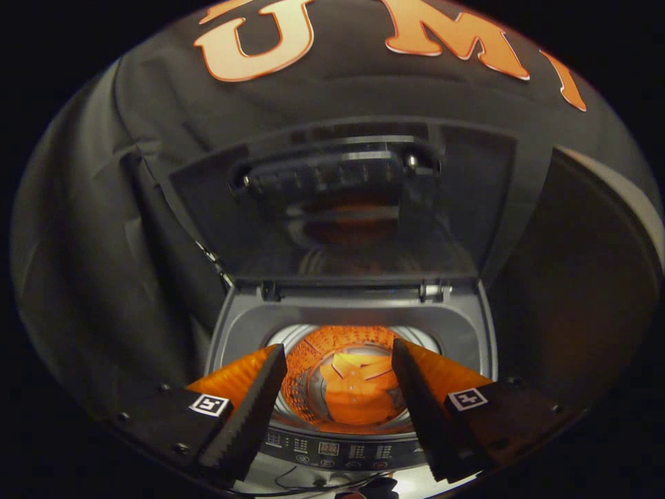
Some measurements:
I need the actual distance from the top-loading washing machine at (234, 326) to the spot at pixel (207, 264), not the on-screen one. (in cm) 53.9 cm.
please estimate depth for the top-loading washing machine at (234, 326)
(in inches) 11.5 in.
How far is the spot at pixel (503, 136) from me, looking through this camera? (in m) 0.134 m.
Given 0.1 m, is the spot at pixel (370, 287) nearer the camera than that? No.
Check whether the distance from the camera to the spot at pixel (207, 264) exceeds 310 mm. Yes.
